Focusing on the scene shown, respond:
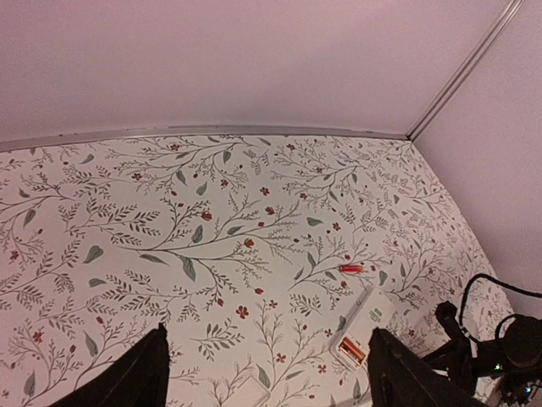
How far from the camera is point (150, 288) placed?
32.9cm

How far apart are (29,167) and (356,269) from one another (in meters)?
0.56

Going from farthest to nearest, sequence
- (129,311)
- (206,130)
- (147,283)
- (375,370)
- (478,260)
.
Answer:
1. (478,260)
2. (206,130)
3. (147,283)
4. (129,311)
5. (375,370)

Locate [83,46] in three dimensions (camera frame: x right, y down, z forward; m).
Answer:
(-0.265, -0.220, 0.317)

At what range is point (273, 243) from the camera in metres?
0.44

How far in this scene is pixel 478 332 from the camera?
475 mm

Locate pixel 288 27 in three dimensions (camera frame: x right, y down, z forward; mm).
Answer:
(34, -292, 432)

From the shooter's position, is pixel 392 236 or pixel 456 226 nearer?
pixel 392 236

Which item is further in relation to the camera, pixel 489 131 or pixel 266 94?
pixel 489 131

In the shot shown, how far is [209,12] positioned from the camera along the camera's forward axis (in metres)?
0.36

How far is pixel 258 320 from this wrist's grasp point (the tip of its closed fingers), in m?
0.28

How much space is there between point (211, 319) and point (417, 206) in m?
0.55

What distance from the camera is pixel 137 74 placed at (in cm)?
39.8

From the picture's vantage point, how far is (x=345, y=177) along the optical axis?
598 mm

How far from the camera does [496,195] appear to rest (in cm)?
65.8

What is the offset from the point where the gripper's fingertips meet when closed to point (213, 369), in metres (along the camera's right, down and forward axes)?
(-0.065, 0.149, 0.205)

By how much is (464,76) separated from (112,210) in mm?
964

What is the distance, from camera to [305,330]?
36.9 centimetres

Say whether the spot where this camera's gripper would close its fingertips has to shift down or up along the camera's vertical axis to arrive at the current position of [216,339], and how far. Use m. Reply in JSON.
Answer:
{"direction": "down", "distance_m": 0.119}

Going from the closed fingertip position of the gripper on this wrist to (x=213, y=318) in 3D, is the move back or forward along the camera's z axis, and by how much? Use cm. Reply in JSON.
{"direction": "forward", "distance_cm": 24.4}

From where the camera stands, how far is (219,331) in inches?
12.98

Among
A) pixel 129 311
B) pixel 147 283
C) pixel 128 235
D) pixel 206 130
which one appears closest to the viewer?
pixel 129 311

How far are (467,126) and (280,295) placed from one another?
0.77 m

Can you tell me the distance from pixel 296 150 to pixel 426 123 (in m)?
0.55

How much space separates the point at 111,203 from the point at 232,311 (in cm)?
22.8

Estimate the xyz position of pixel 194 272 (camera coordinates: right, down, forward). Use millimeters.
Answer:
(-97, 96, 365)

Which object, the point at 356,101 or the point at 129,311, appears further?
the point at 356,101
